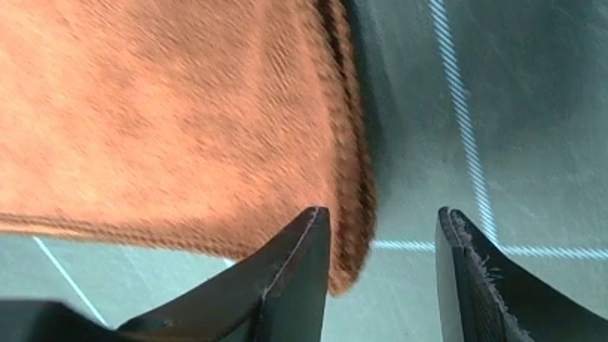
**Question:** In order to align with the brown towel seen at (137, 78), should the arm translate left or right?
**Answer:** left

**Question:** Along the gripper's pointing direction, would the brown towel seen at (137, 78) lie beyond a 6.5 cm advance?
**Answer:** no

